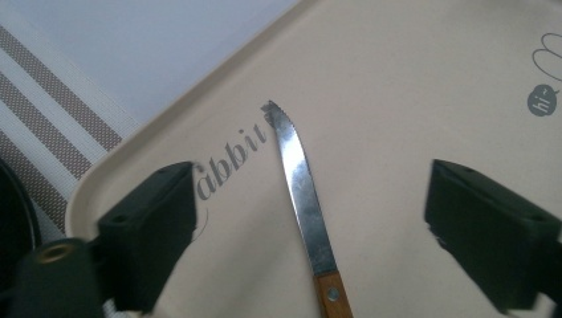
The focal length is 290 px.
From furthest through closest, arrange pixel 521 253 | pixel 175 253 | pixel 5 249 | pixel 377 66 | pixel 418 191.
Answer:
pixel 377 66 > pixel 418 191 > pixel 5 249 > pixel 175 253 > pixel 521 253

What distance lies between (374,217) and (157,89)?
16.4 cm

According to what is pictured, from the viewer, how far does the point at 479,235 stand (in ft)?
0.24

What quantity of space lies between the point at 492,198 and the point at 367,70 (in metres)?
0.16

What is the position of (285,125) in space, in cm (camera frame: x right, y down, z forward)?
(0.3, -2.2, 18.6)

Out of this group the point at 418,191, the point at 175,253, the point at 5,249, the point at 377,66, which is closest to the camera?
the point at 175,253

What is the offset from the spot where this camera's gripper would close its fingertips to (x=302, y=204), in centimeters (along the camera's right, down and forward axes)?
(0.3, 1.9, 5.2)

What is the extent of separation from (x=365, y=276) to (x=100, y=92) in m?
0.20

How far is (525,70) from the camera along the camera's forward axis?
0.21 meters

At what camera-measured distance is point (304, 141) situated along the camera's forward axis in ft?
0.60

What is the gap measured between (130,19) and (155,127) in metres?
0.11

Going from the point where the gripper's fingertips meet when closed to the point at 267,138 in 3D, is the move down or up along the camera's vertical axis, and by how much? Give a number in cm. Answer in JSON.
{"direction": "up", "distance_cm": 2.0}

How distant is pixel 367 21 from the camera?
22.8 centimetres

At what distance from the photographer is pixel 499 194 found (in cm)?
7.1

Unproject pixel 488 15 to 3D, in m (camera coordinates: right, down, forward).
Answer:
(0.172, -0.120, 0.237)

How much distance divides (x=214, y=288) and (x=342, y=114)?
0.426 feet

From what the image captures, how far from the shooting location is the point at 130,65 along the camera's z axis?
20.4 centimetres

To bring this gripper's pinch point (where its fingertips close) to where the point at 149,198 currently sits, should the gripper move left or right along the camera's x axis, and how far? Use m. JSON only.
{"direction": "left", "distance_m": 0.045}

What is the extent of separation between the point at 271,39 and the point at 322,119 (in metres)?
0.07

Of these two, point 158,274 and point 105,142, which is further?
point 105,142

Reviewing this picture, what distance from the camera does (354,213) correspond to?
0.541 feet

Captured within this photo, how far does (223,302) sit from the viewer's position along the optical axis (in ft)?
0.47

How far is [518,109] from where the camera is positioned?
0.20 metres

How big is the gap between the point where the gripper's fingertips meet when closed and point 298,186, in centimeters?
5.7

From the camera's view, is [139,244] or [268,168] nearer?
[139,244]

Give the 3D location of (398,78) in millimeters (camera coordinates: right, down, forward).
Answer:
(84, -58, 206)

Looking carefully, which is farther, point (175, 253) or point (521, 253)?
point (175, 253)
